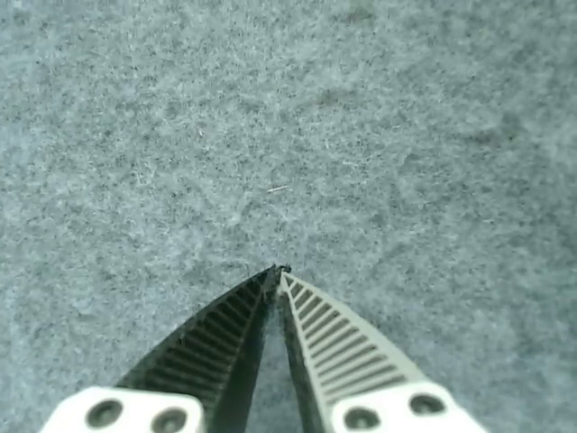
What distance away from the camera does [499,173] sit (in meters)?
0.130

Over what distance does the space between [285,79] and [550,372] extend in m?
0.126

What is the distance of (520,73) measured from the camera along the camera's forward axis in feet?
0.435

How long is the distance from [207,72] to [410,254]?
9.7cm

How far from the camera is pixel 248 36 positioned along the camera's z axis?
150 mm

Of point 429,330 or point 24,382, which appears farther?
point 24,382

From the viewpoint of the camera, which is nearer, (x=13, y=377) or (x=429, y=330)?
(x=429, y=330)

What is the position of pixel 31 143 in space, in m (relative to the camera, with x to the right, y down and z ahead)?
(-0.101, -0.028, 0.161)

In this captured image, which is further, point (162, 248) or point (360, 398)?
point (162, 248)

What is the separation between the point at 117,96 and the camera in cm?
15.7

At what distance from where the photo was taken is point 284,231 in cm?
14.0

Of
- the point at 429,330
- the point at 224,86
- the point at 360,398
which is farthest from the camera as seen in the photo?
the point at 224,86

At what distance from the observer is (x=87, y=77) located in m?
0.160

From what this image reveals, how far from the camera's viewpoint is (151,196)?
0.149 m

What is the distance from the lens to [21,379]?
15.0 centimetres

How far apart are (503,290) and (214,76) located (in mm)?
122

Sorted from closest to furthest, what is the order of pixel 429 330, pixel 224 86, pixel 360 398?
pixel 360 398
pixel 429 330
pixel 224 86

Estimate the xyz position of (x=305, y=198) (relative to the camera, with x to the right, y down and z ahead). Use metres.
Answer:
(0.006, -0.006, 0.140)

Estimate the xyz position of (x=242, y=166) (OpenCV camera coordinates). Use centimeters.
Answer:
(-1.6, -1.8, 14.5)

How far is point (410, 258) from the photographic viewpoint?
13.2 centimetres

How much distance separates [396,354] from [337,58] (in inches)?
3.99

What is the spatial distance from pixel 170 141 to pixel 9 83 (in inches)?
3.01
